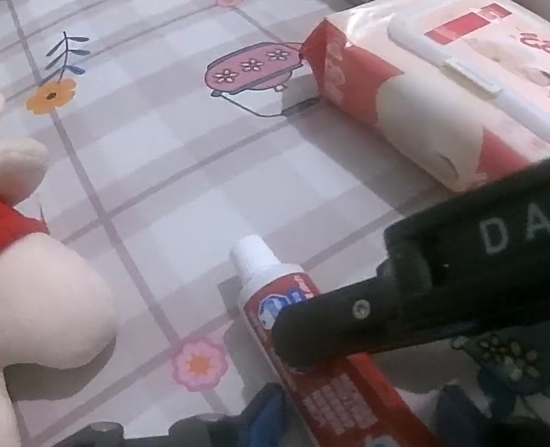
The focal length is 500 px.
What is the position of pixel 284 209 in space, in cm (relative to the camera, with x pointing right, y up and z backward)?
(0.4, 0.6, -22.2)

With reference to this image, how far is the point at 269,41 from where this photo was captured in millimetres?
311

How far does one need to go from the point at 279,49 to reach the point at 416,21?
0.105 metres

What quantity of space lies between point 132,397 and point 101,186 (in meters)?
0.113

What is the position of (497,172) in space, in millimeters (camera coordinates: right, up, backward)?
(86, 22, -179)

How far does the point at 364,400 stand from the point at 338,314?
0.025 metres

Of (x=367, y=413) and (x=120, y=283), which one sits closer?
(x=367, y=413)

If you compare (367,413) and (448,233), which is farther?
(367,413)

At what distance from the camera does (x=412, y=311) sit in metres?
0.089

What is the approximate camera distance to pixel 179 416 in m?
0.165

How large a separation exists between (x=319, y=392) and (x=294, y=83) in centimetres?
19.4

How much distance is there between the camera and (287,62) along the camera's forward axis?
294mm

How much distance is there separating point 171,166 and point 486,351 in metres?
0.169

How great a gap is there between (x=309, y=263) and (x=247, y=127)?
0.301ft

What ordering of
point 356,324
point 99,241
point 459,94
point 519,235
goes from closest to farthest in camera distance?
point 519,235, point 356,324, point 459,94, point 99,241

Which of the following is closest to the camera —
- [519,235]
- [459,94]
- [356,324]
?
[519,235]

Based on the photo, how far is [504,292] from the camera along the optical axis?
0.248 ft

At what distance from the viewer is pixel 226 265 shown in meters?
0.205

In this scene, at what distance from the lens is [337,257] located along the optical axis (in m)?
0.203

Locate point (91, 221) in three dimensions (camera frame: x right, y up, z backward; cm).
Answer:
(-8.9, 0.3, -22.6)

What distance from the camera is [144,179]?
24.0 centimetres

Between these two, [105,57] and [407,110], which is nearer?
[407,110]

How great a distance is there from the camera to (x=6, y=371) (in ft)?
0.589
